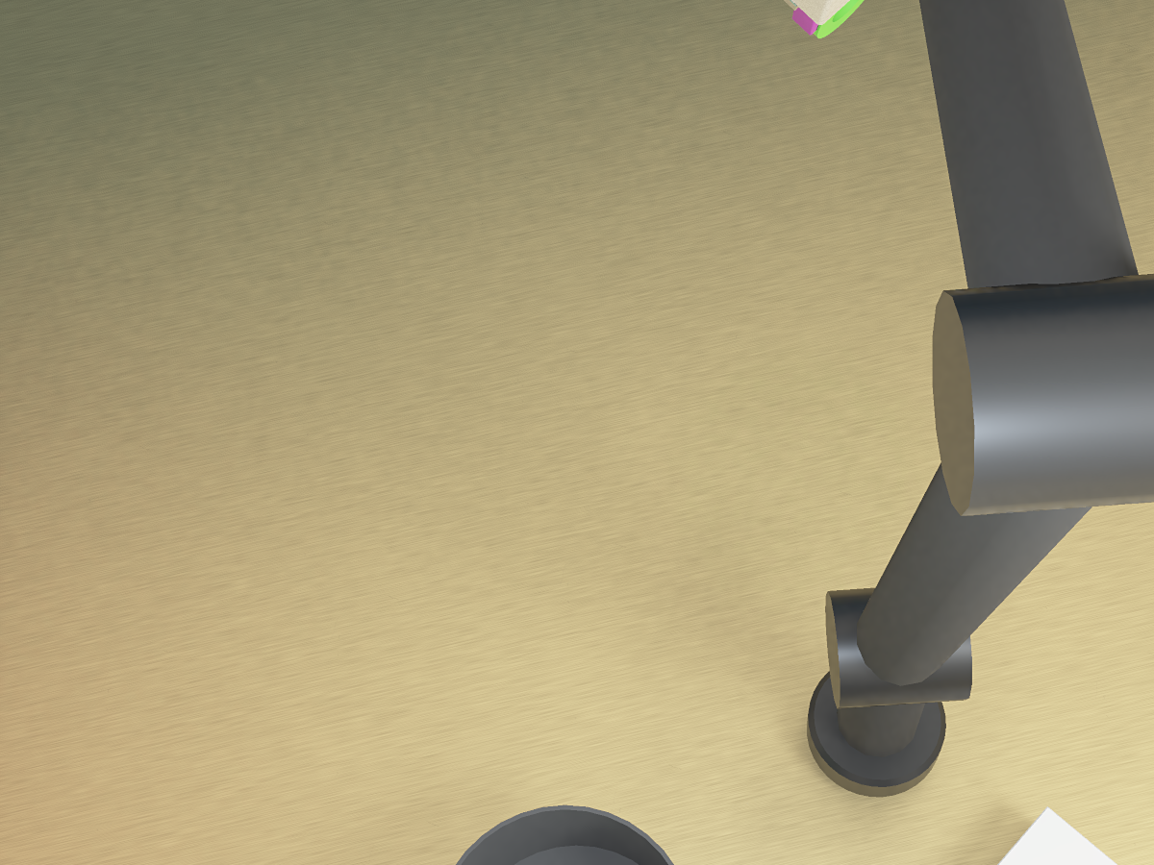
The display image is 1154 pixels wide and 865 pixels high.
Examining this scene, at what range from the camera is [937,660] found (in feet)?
2.972

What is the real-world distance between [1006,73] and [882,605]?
33.6 cm

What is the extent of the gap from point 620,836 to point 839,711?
0.573 ft

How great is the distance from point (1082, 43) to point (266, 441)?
789 millimetres

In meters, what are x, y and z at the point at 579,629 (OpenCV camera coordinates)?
(0.002, 0.148, 1.241)

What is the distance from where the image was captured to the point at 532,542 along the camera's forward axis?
127.7 centimetres

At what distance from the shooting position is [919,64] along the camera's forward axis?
4.776ft

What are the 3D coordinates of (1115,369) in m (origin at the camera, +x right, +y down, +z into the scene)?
(0.162, -0.019, 0.495)

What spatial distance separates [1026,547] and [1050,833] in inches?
21.33

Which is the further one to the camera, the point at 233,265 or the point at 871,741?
the point at 233,265

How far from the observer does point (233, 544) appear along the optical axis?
129.7 centimetres

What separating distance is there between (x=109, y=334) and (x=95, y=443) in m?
0.103

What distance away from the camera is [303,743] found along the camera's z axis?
3.997 ft

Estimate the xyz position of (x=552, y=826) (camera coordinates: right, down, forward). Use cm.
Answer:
(-1.7, 26.7, 111.6)

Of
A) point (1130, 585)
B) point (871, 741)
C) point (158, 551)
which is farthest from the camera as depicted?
point (158, 551)

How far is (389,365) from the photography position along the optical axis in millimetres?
1360

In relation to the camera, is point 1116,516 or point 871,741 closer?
point 871,741

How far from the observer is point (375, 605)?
126.4 cm

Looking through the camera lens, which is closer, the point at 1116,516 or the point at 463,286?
the point at 1116,516

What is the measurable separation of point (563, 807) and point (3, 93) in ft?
2.909

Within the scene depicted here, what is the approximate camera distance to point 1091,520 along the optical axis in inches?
49.09

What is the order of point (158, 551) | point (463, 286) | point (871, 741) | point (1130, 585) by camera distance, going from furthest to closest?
point (463, 286)
point (158, 551)
point (1130, 585)
point (871, 741)

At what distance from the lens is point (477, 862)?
1.100 metres
